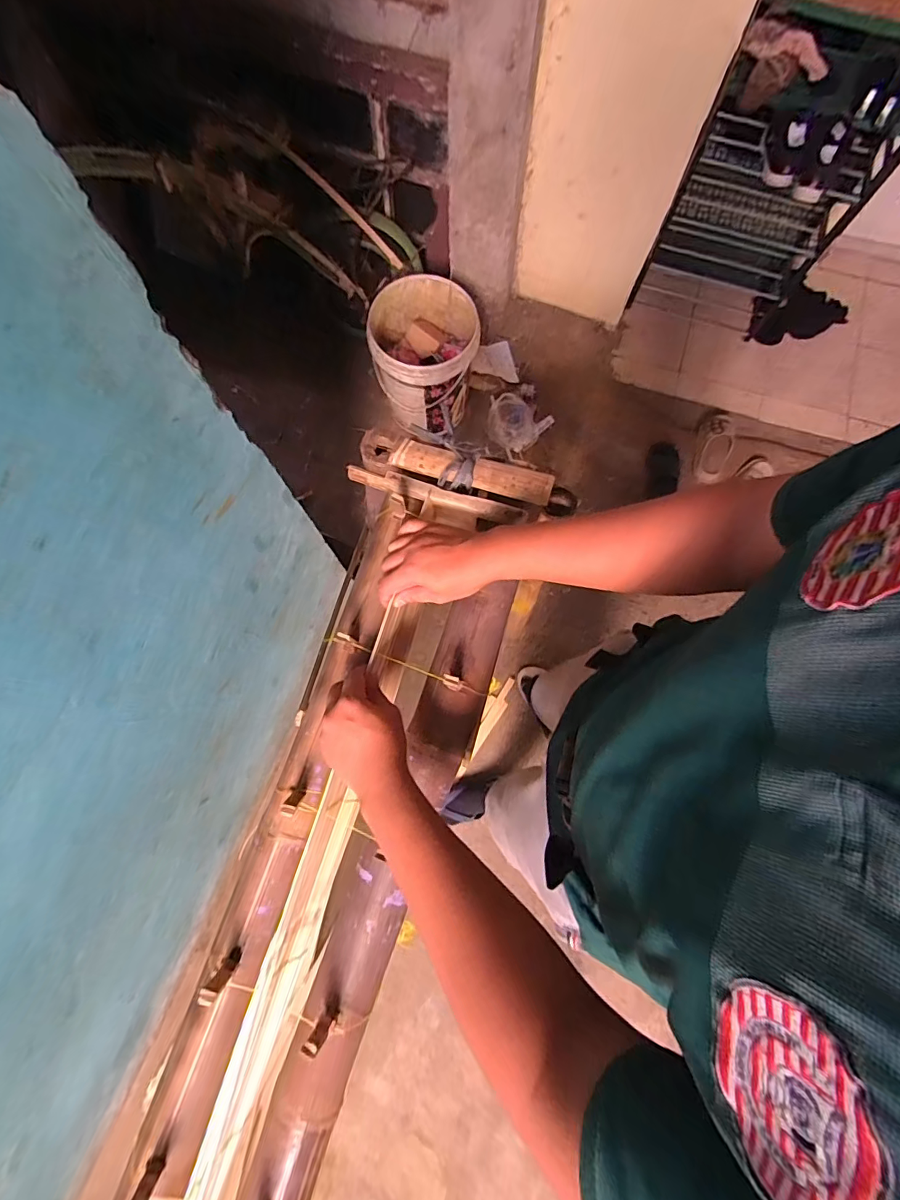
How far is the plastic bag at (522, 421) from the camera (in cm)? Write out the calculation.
Opposite edges: (491, 400), (536, 442)
Real span ≈ 21.4 cm
Span in pixels = sqrt((536 - 491)^2 + (442 - 400)^2) = 62 px
Focal length ≈ 480 px
Distance from the camera = focal length * real span / span in pixels = 480 * 21.4 / 62 = 165.7 cm
